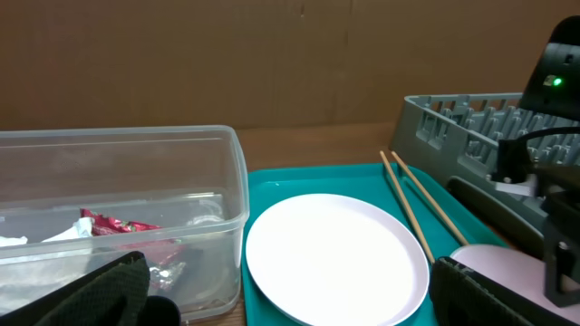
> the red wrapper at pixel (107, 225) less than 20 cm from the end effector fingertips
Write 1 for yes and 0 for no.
0
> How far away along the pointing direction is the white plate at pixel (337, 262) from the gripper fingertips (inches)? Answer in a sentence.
Measured along the approach axis, the fingertips are short of the white plate at pixel (337, 262) by 6.5 in.
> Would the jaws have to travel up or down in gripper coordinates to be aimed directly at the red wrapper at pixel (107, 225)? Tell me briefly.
It's down in the gripper's frame.
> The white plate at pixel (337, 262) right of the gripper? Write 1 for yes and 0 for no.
1
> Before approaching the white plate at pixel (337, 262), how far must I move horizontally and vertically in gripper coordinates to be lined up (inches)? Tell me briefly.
Move the gripper 2.0 in right and 6.3 in down.
